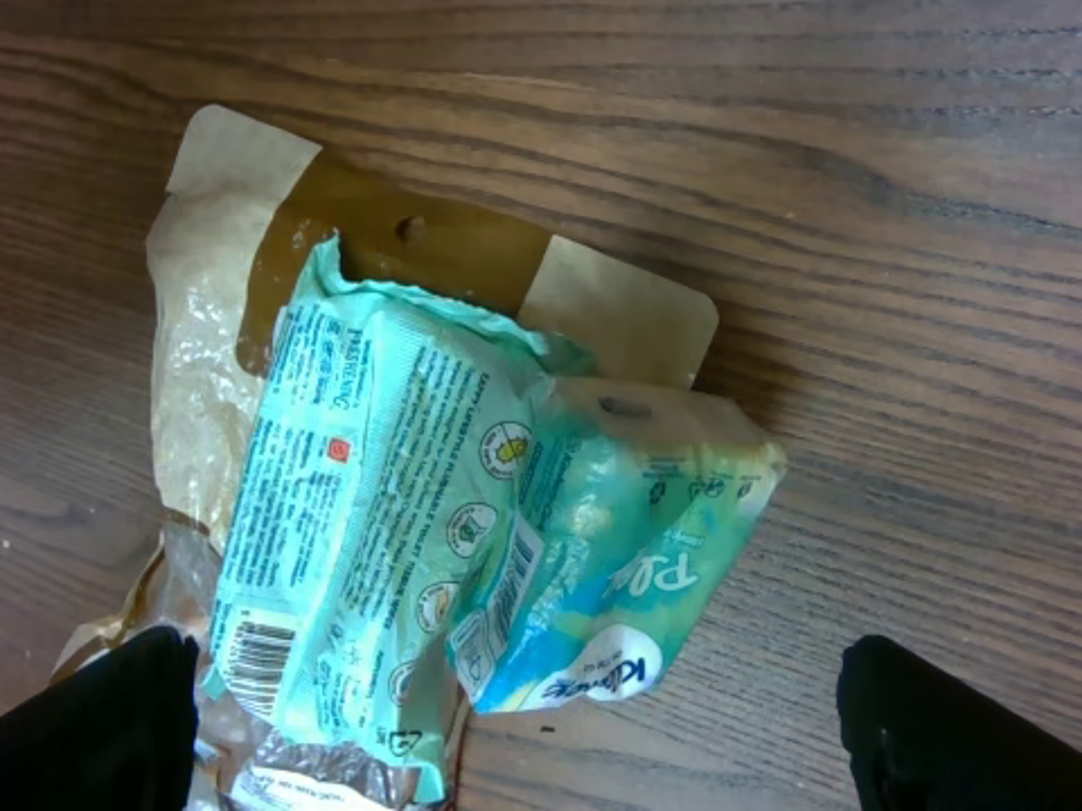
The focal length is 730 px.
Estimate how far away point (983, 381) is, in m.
0.152
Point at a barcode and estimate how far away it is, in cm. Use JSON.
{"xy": [260, 649], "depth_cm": 17.6}
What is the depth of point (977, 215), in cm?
14.5
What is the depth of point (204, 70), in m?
0.204
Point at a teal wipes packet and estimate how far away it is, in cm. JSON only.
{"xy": [391, 447], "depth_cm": 16.3}
